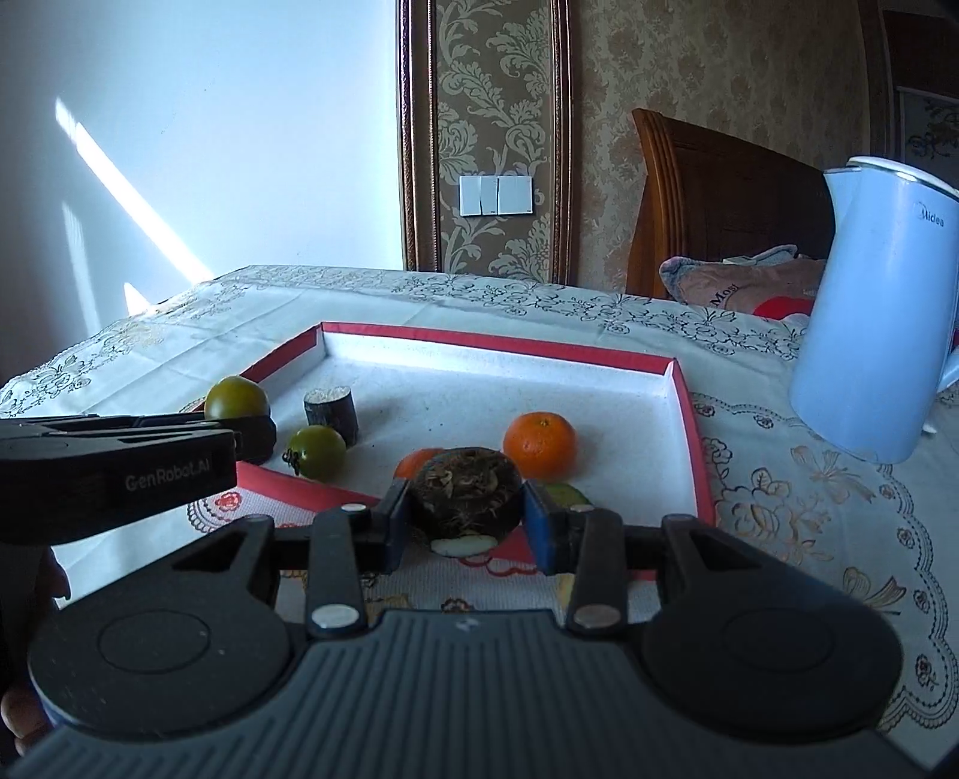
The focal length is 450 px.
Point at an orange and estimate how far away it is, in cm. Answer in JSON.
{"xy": [540, 439], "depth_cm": 24.1}
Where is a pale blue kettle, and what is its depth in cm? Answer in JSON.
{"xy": [847, 355], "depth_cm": 25.2}
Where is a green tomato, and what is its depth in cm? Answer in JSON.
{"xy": [314, 453], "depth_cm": 24.5}
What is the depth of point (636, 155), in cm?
104.7
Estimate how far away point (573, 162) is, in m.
0.955
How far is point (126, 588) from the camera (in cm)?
5.0
